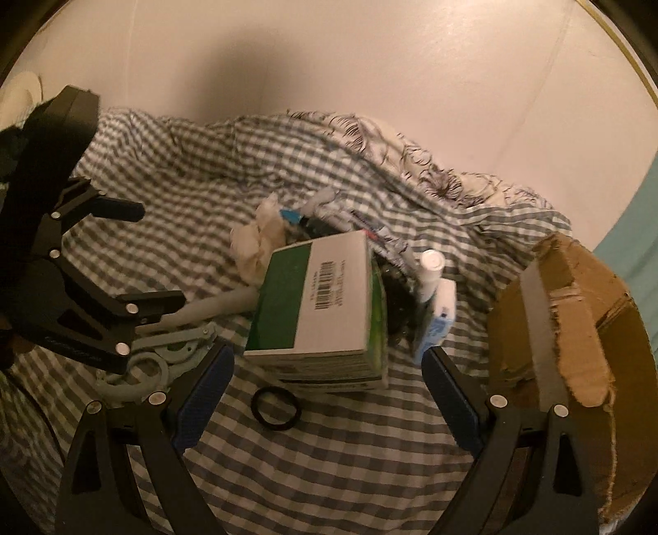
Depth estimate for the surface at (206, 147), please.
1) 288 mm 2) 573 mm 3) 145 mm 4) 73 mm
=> 1
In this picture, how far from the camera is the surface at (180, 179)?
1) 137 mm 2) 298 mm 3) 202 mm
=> 2
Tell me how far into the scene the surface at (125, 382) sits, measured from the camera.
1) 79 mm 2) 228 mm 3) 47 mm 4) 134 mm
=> 4
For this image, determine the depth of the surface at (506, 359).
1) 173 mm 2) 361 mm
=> 1
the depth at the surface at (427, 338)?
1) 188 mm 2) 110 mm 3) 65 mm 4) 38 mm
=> 1
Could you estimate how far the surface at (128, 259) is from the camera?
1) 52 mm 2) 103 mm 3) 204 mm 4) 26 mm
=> 3
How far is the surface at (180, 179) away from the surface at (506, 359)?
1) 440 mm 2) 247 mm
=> 1
